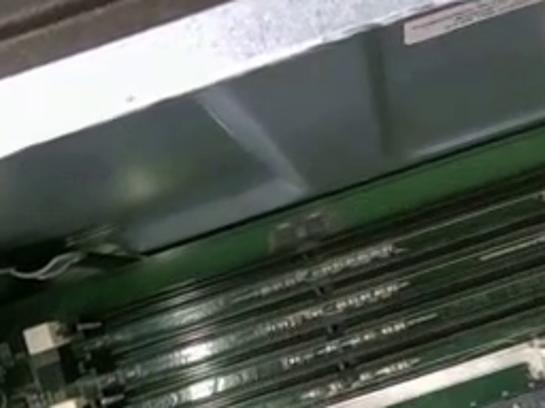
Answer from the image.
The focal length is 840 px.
Between the surface at column 290, row 173 and the surface at column 128, row 154, the object deeper in the scene is the surface at column 290, row 173.
Between the surface at column 507, row 207 and the surface at column 147, row 164, the object deeper in the scene is the surface at column 507, row 207.
The camera depth at the surface at column 296, row 377 is 22.1 centimetres.
The photo places the surface at column 60, row 249 at a depth of 20.8 centimetres.
Taking depth into account, the surface at column 60, row 249 and the surface at column 147, row 164 are 6.7 centimetres apart.
The distance from the camera to the surface at column 458, row 213 is 21.7 centimetres.
